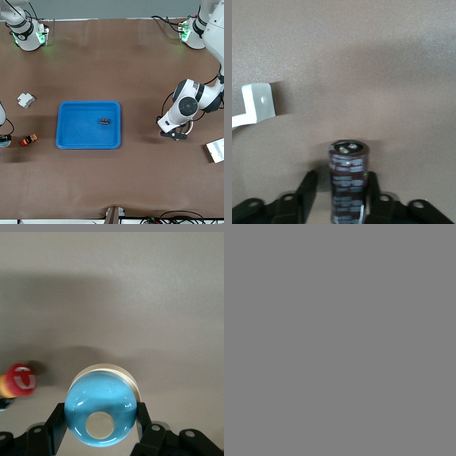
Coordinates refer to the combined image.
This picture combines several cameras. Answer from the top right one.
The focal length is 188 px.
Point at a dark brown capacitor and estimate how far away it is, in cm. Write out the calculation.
Pixel: (348, 181)
Edges: (331, 185), (366, 185)
Size in pixels = 366 - 331 = 35 px
True size ≈ 2.5 cm
Distance from the camera = focal length * true size / size in pixels = 188 * 2.5 / 35 = 13.4 cm
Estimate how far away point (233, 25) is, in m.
0.13
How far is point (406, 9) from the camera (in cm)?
12.5
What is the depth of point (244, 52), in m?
0.13
